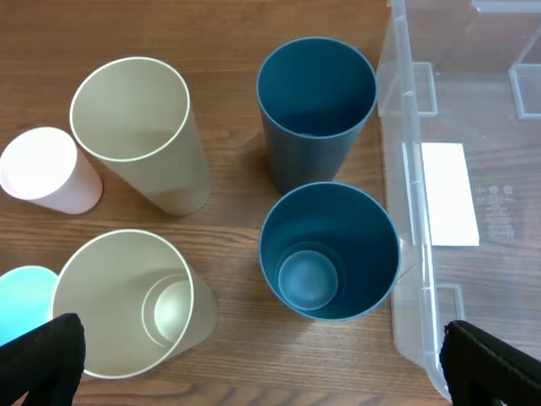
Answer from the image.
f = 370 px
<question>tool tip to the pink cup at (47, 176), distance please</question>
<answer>0.356 m</answer>
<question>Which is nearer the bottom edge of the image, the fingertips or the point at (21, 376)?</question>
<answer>the point at (21, 376)</answer>
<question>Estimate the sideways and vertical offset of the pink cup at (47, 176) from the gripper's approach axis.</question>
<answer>0.222 m to the left, 0.065 m down</answer>
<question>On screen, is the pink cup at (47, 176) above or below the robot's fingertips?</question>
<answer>above</answer>
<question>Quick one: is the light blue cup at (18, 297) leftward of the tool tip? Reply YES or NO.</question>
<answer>YES</answer>
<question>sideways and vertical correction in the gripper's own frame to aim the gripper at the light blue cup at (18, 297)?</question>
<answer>0.230 m to the left, 0.153 m down</answer>
